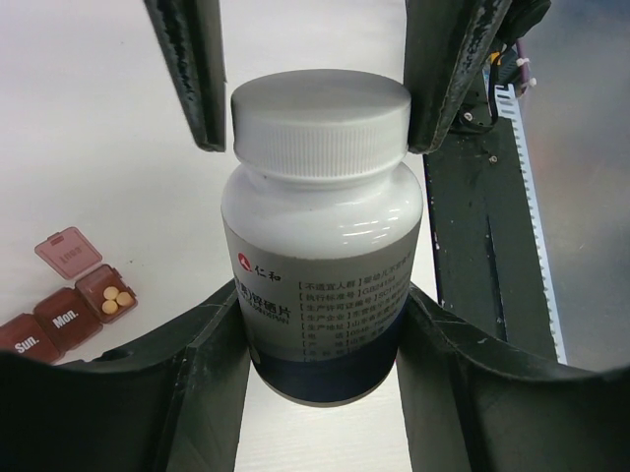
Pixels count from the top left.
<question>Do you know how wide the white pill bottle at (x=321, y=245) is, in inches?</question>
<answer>About 1.7in, judging by the image.</answer>
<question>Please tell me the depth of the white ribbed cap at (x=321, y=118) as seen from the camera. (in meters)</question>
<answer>Estimated at 0.068m.</answer>
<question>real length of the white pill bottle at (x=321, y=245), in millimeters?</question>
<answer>around 90mm</answer>
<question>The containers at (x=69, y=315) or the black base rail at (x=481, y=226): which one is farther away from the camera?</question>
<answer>The black base rail lies farther out.</answer>
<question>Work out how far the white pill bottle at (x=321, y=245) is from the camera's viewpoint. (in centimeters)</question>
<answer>The depth is 7.7cm.</answer>
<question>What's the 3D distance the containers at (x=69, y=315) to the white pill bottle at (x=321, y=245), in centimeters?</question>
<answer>It comes to 26.2cm.</answer>
